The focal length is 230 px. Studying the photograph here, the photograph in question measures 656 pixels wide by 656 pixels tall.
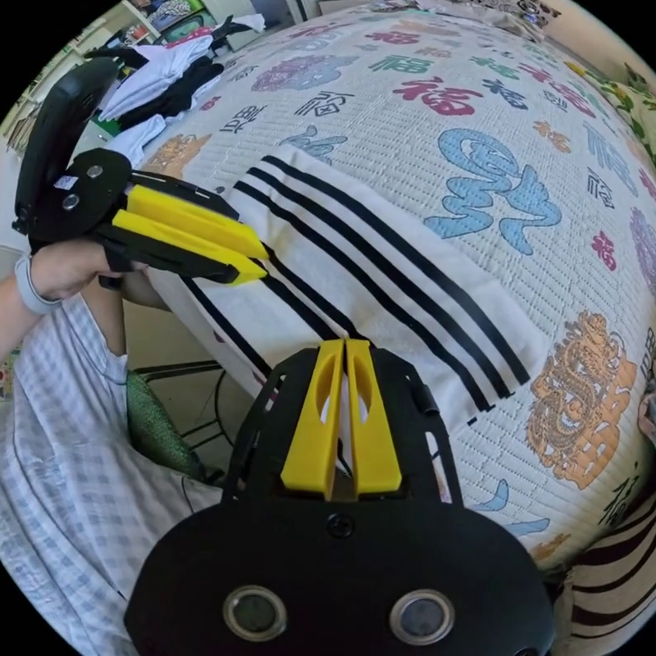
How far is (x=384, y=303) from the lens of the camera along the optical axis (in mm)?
180

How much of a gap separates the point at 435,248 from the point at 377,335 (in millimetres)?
90

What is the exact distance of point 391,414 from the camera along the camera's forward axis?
7.4 centimetres

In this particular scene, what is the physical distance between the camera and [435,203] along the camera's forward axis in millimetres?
197

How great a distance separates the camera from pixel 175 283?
280 millimetres

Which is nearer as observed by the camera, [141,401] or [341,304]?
[341,304]

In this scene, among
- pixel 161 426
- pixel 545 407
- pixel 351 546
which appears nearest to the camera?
pixel 351 546

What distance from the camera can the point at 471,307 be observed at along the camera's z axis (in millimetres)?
159

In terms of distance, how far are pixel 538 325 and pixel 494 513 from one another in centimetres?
19.9

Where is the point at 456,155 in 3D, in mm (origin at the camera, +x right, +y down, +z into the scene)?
(141, -203, 196)

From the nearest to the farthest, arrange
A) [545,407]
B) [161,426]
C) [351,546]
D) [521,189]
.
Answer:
[351,546], [545,407], [521,189], [161,426]

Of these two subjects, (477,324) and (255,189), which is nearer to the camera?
(477,324)

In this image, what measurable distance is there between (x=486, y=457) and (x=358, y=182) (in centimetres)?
29.2

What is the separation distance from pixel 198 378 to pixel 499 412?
3.301 ft

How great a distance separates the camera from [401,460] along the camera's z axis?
0.193 ft

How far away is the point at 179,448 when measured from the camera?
24.9cm

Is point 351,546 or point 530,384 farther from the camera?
point 530,384

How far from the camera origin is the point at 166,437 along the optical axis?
247 mm

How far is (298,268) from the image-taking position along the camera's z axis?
0.201 m

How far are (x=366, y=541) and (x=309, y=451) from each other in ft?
0.108

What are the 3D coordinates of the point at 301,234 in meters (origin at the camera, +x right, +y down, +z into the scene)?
(-0.025, -0.086, 0.204)

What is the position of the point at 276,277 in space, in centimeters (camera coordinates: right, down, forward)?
(-4.8, -4.7, 20.8)

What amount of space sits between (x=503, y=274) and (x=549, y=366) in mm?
102
